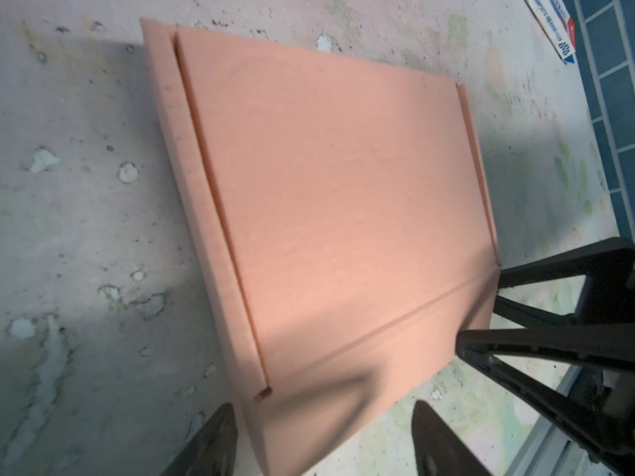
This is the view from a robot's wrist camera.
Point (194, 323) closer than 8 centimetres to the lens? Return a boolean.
False

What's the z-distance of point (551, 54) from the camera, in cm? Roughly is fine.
About 40 centimetres.

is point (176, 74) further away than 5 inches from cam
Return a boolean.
False

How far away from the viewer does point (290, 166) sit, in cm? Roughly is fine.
About 10 centimetres.

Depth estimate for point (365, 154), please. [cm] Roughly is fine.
About 12 centimetres.

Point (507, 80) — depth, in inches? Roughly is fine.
About 12 inches.

